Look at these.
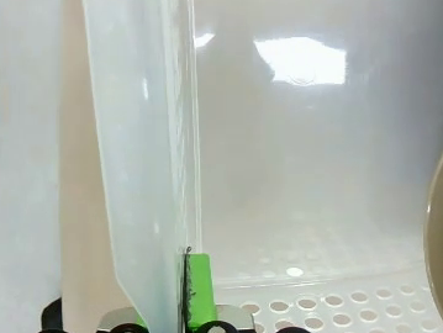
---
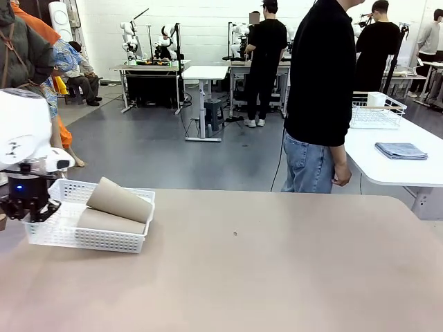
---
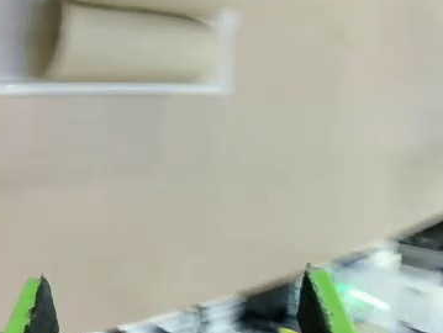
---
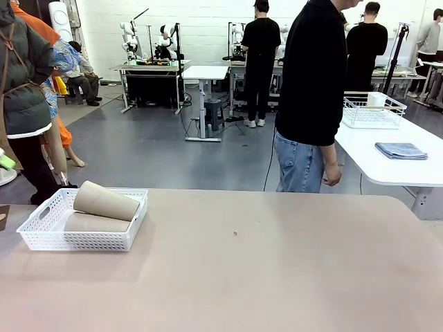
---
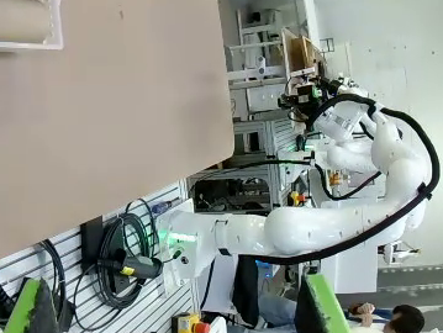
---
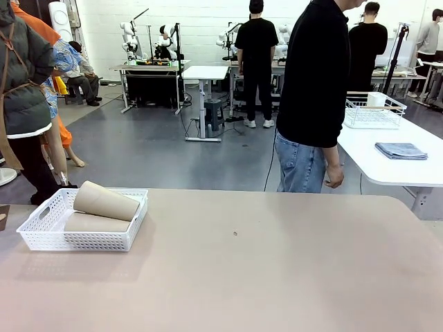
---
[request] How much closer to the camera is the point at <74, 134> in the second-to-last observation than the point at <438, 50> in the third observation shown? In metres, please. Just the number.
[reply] 0.212
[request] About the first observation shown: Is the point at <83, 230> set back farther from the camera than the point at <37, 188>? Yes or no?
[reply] no
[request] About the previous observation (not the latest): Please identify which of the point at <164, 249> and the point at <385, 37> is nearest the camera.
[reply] point at <164, 249>
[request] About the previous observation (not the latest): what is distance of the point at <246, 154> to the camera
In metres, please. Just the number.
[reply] 2.756
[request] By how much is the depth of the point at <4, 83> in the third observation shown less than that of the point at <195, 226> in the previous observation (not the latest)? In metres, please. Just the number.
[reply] 0.849
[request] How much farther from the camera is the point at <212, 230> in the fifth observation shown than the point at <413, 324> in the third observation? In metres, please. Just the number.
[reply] 0.281
